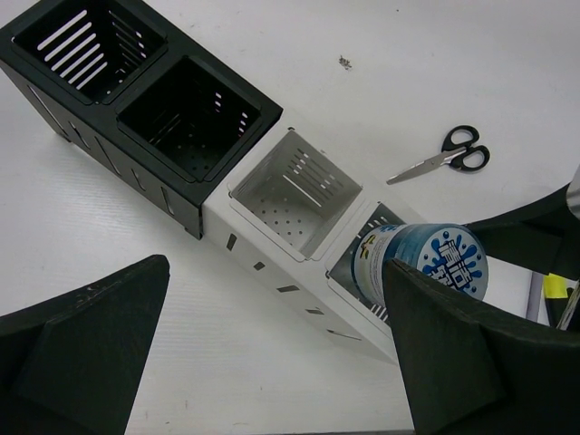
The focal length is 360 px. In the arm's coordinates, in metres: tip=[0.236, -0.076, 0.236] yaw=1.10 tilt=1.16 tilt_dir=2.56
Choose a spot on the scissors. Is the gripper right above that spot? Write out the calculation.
Scissors: at (454, 154)
Where the gripper would land: (229, 295)
Offset right in the picture ≈ 0.283 m
Offset up in the picture ≈ 0.184 m
Picture right, in the arm's axes = (cos(yaw), sin(yaw)) = (cos(1.10), sin(1.10)) = (0.454, 0.891)
Picture up, in the arm's axes = (-sin(yaw), cos(yaw)) = (-0.891, 0.454)
Move = offset right × picture right + offset up × picture up = 0.283 × (0.454, 0.891) + 0.184 × (-0.891, 0.454) = (-0.035, 0.336) m
New position = tip + move = (0.236, -0.076) + (-0.035, 0.336) = (0.201, 0.260) m
Length of the move = √((-0.035)² + 0.336²) = 0.338 m
Lined up (within 0.02 m)? 0.338 ≥ 0.02, so no
